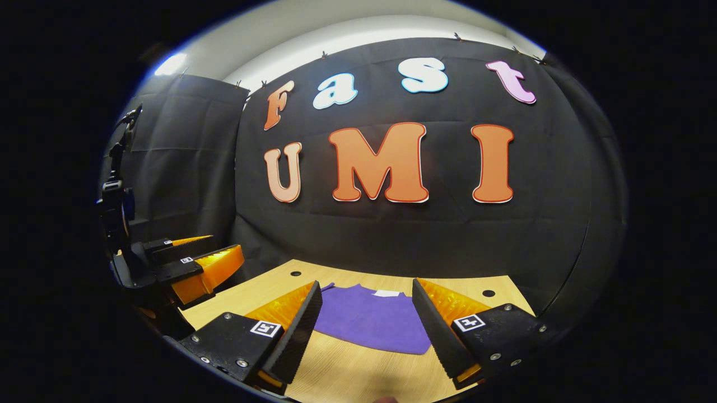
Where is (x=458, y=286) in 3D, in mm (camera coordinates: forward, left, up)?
(575, -394, -361)

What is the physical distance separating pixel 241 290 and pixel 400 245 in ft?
2.265

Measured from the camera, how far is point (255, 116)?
81.3 cm

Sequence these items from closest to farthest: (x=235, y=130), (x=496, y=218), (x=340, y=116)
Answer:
1. (x=496, y=218)
2. (x=340, y=116)
3. (x=235, y=130)

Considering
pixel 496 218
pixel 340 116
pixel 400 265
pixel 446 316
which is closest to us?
pixel 446 316

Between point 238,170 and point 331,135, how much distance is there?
69.8 centimetres

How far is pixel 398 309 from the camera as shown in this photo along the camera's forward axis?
476 millimetres

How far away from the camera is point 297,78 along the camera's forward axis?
2.129ft

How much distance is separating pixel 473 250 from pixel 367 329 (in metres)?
0.497

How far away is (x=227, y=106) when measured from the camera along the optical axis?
2.488 feet

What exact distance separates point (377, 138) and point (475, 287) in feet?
2.451

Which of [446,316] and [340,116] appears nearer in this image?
[446,316]

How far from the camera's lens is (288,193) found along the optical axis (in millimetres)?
793

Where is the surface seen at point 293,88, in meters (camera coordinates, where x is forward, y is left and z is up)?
(0.668, 0.330, 0.674)

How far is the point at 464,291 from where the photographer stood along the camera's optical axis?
0.532 meters

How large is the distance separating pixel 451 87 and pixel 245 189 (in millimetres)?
1166

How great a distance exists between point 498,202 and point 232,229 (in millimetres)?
1387

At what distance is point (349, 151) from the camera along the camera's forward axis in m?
0.630

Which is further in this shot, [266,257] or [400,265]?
[266,257]

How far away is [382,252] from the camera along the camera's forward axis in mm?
718

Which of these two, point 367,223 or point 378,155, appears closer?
point 378,155

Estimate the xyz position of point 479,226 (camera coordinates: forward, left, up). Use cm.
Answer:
(54.1, -42.8, -8.1)

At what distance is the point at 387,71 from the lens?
505 mm
